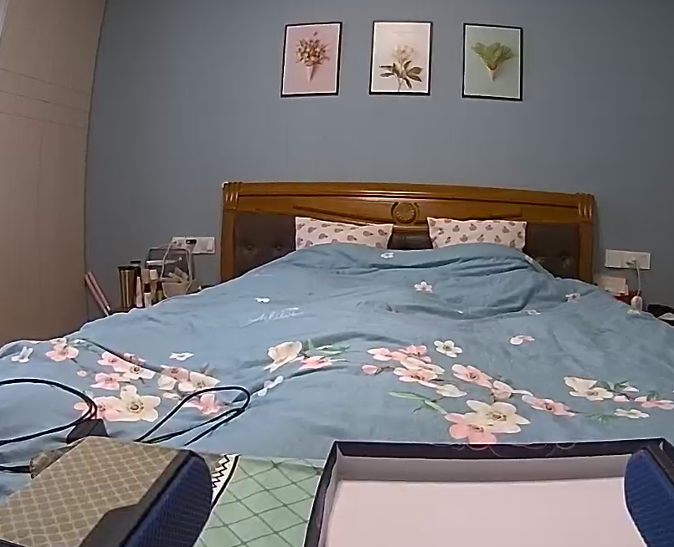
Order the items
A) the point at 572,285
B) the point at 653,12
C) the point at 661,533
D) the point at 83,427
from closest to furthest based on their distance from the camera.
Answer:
the point at 661,533 → the point at 83,427 → the point at 572,285 → the point at 653,12

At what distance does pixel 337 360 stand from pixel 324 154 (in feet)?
6.000

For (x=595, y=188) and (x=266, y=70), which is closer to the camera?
(x=595, y=188)

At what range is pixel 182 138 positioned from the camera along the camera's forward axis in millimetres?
2680

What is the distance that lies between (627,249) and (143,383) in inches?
92.29

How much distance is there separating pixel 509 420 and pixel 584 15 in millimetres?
2456

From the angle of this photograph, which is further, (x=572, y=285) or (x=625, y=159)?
(x=625, y=159)

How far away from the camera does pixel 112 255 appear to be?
2.824 m

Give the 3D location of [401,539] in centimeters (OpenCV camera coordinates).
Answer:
(4.0, 18.4, 32.0)

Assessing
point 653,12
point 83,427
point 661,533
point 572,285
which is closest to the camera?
point 661,533

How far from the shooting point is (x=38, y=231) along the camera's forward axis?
242.0 centimetres

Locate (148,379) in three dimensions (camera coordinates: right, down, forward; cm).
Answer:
(-38.3, 20.4, 97.2)

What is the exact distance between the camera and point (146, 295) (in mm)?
2465

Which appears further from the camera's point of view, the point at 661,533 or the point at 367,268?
the point at 367,268

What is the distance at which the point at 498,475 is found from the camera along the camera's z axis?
1.306 feet

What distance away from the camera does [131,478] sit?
393mm

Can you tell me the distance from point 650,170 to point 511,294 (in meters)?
1.236

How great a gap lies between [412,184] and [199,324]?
1.480 meters

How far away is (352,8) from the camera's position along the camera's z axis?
8.067 ft

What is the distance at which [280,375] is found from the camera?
87.0cm

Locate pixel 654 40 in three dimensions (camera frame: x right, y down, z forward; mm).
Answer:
(1640, -1305, 2183)

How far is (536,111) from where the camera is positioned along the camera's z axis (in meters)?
2.349

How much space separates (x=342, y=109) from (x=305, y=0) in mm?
680
